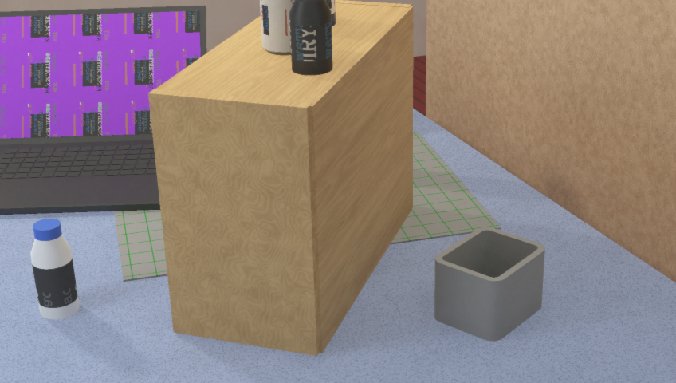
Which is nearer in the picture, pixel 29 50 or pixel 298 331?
pixel 298 331

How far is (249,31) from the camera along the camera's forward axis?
1264mm

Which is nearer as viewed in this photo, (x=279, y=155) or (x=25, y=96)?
(x=279, y=155)

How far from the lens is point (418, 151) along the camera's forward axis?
1640mm

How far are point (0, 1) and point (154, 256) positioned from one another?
115.26 inches

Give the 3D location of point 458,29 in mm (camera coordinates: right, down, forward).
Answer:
(224, -301, 2008)

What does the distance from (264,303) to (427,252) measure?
28.9 cm

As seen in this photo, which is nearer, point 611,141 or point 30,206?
point 30,206

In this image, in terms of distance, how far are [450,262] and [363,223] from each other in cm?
11.2

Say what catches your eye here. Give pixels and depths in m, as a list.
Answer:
- laptop (87,104): 1.684 m

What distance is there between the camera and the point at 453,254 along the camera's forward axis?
120.0cm

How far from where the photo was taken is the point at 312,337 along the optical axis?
1.132m

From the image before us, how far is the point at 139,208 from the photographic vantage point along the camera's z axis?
1.474m

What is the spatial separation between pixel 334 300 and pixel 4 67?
2.621ft

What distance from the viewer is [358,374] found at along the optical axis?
43.78 inches

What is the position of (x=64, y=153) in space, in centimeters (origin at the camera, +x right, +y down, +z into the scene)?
(-41.3, -5.7, 163.7)

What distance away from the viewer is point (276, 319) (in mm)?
1138

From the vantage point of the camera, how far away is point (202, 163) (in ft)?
3.571
